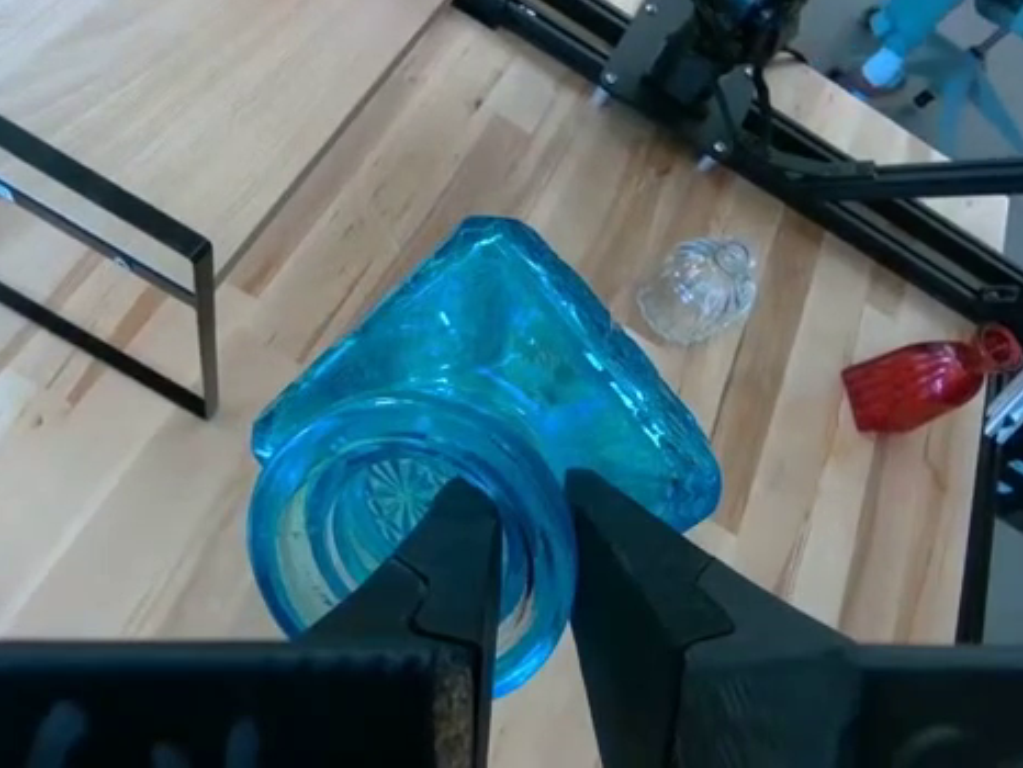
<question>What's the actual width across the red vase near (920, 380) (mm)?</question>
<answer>About 52 mm.</answer>
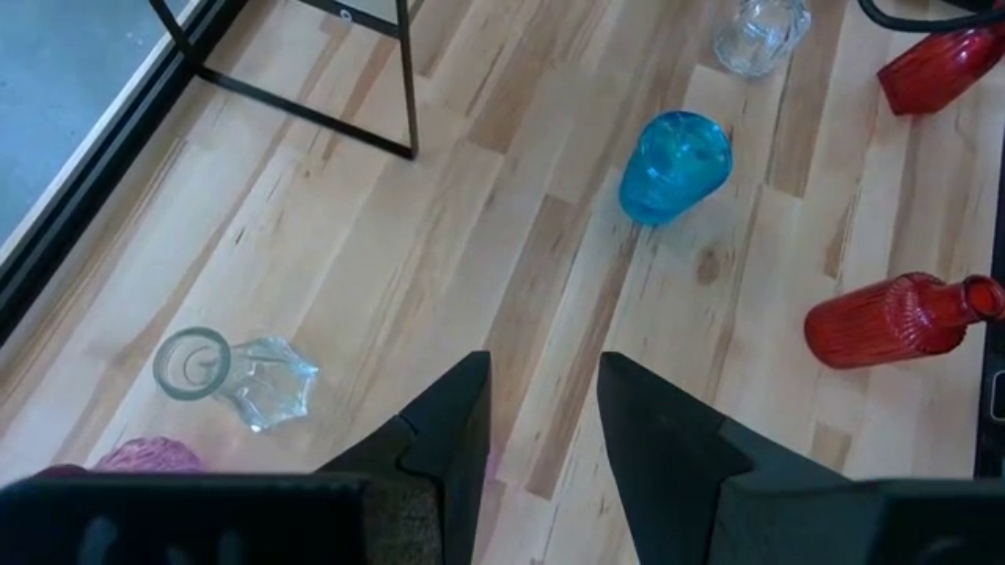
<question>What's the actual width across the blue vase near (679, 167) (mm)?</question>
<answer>About 67 mm.</answer>
